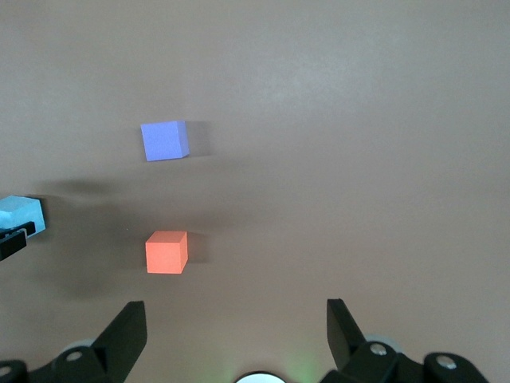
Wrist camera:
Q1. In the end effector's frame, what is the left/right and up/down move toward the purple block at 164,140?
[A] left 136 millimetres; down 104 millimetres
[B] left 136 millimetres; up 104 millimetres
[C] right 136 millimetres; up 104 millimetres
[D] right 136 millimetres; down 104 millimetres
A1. [B]

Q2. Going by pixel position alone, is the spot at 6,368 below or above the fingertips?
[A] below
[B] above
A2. [A]

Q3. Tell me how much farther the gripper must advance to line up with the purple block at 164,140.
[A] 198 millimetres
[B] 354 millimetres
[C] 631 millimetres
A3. [B]

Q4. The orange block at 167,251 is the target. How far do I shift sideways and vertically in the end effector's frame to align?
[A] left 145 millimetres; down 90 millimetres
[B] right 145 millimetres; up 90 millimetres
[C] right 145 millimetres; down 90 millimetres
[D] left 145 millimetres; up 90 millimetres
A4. [A]

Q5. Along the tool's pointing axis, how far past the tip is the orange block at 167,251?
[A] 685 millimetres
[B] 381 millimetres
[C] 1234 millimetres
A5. [B]

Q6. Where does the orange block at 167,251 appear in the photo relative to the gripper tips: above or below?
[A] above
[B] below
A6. [A]

